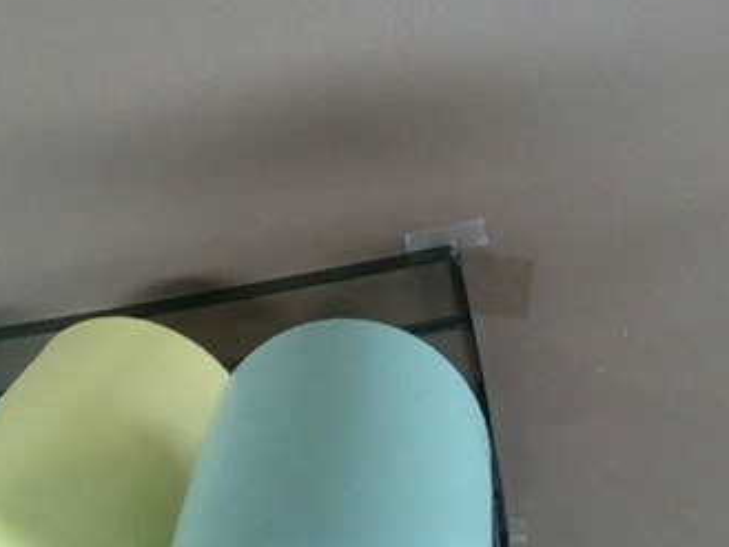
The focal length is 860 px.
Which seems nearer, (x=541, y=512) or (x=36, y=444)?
(x=36, y=444)

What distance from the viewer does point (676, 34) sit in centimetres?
29.5

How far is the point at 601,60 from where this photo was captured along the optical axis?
29.9cm

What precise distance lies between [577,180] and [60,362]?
0.19m

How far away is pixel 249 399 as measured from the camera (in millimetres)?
180

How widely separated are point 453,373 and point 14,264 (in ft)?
0.69

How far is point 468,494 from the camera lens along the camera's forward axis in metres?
0.16

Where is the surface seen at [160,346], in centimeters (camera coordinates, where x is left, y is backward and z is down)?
(5.7, -23.9, 2.1)

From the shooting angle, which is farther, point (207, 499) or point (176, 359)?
point (176, 359)

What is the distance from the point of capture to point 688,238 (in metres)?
0.32

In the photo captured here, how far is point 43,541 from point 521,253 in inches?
7.90

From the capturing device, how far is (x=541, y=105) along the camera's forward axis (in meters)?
0.30

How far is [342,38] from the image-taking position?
0.30 metres

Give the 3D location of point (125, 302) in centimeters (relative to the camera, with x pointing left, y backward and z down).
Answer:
(9.4, -33.9, 1.2)

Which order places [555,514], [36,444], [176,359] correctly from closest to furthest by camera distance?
1. [36,444]
2. [176,359]
3. [555,514]

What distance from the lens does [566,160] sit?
31.1 centimetres

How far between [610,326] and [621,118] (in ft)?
0.26
